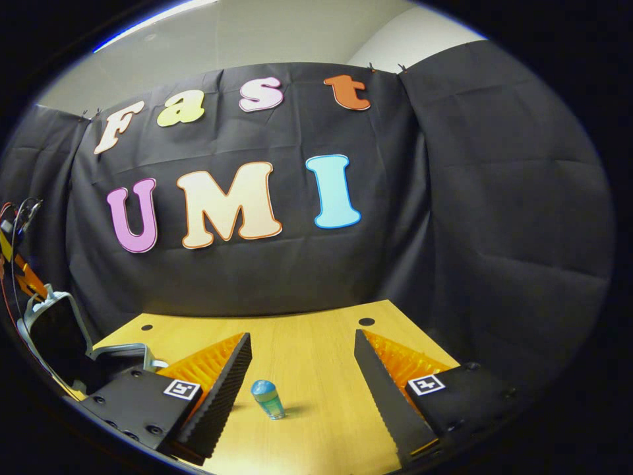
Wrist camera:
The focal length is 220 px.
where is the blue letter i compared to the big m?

it's just to the right of the m on the black curtain.

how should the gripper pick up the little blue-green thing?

close gently around its sides

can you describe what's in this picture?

a two-fingered gripper with orange and black fingers reaches over a light wooden table with a small teal and blue item on it, in front of a black curtain decorated with colorful letters.

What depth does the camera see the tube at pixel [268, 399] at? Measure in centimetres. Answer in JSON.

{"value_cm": 24.1}

